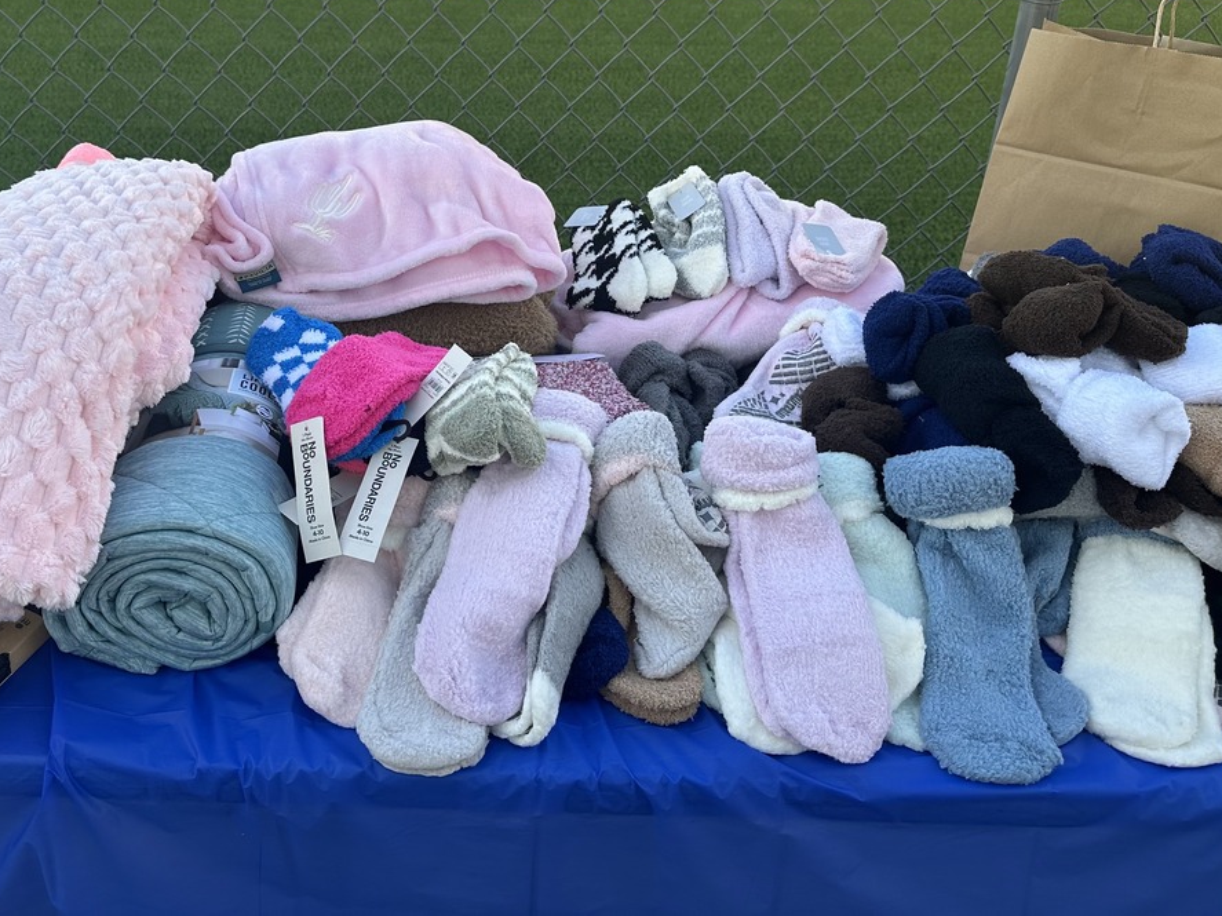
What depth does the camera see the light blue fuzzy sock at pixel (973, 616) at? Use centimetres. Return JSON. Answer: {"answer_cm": 86.7}
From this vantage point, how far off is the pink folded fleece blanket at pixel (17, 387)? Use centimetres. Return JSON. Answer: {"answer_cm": 82.3}
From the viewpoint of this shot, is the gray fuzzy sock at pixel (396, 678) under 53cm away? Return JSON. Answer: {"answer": false}
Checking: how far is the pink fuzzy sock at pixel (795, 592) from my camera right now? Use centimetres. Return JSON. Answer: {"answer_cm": 85.7}
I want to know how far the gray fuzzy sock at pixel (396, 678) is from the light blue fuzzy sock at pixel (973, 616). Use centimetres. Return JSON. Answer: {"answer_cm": 36.8}
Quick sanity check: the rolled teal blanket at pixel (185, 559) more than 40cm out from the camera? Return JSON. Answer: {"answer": true}
